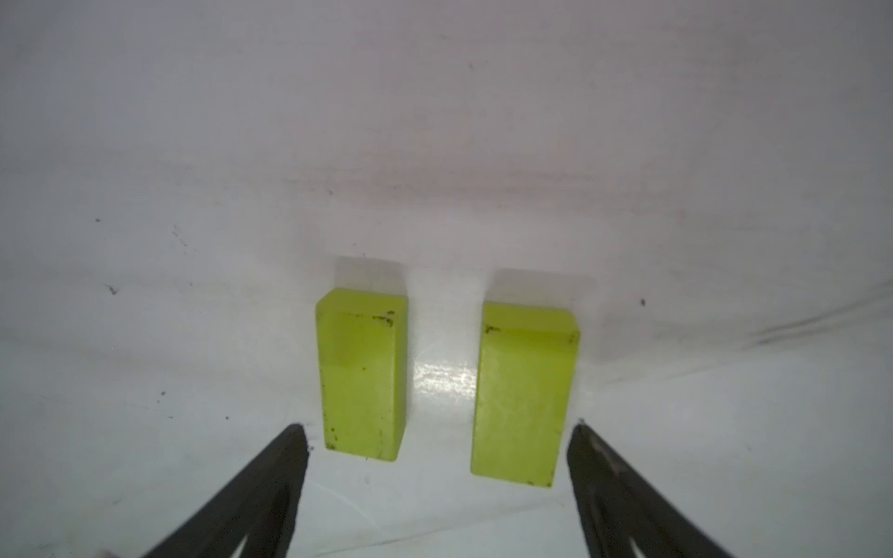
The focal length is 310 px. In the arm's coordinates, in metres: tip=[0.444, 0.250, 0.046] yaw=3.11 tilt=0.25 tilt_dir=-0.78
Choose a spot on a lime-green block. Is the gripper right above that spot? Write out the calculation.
Lime-green block: at (361, 320)
Going straight down, the gripper lands at: (447, 379)
Offset right in the picture ≈ -0.028 m
Offset up in the picture ≈ 0.028 m
Picture right, in the arm's axes = (cos(yaw), sin(yaw)) = (cos(3.11), sin(3.11)) = (-1.000, 0.032)
Picture up, in the arm's axes = (-sin(yaw), cos(yaw)) = (-0.032, -1.000)
Move = offset right × picture right + offset up × picture up = -0.028 × (-1.000, 0.032) + 0.028 × (-0.032, -1.000) = (0.027, -0.029) m
Target = tip + move = (0.444, 0.250) + (0.027, -0.029) = (0.471, 0.221) m
Length of the move = √(0.027² + (-0.029)²) = 0.040 m
Lined up (within 0.02 m)? 0.040 ≥ 0.02, so no
